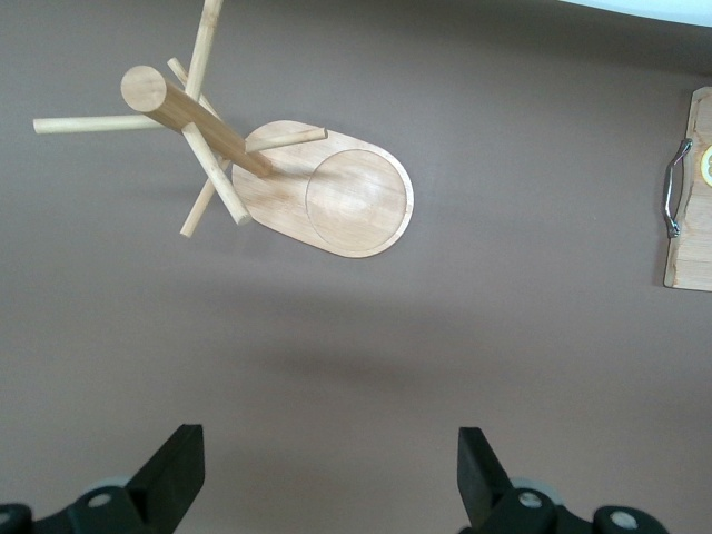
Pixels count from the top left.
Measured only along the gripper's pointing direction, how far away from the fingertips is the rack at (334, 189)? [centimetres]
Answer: Only counting the approach direction, the rack at (334, 189) is forward of the fingertip plane by 35.6 cm.
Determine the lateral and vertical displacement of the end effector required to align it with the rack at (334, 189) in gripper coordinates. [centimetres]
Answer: To line the gripper up with the rack at (334, 189) in its own frame, it should move 2.0 cm left and 12.8 cm up.
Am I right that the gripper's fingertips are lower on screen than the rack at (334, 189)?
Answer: Yes.
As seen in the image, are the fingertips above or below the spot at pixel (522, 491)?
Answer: The fingertips appear above the spot at pixel (522, 491) in the image.
